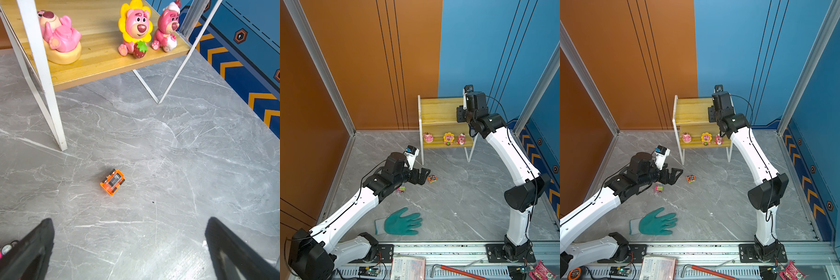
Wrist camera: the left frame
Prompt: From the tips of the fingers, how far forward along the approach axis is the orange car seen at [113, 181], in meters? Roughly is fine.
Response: Something like 0.16 m.

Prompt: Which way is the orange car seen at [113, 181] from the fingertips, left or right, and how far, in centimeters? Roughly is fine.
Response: I'd say 3 cm to the left.

